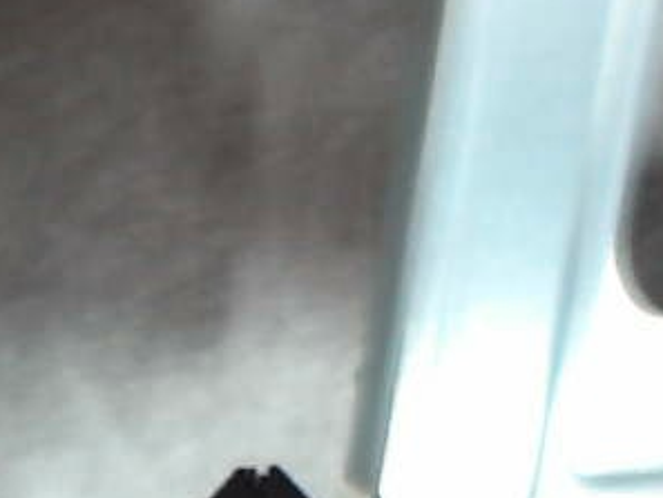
Prompt: Please compute the straight-line distance between the point at (563, 77) and the point at (356, 465). Use mm. No need to be exact.
Response: 61 millimetres

Prompt: Please compute the straight-line distance between the oven near (577, 432) and the point at (534, 10). Use mm. No need to be exact.
Response: 59 millimetres

Prompt: Please compute the straight-line distance between the point at (637, 215) and the point at (130, 70). Use mm. No need to be exact.
Response: 103 millimetres

Prompt: Please compute the straight-line distance between the point at (23, 380) and the point at (588, 7). Use mm. No need to be exact.
Response: 96 millimetres

Prompt: Between the point at (637, 215) and the oven near (577, 432), what's closest to the camera?
Response: the oven near (577, 432)

Prompt: The point at (534, 10) — depth? Use mm. No need to be exact.
Response: 142 millimetres

Prompt: distance from camera to the point at (563, 77)? Use mm. No need to be exact.
Response: 143 millimetres

Prompt: Work out how far the point at (23, 380) is from the camera's viewpoint. Use mm. No need to be exact.
Response: 144 millimetres

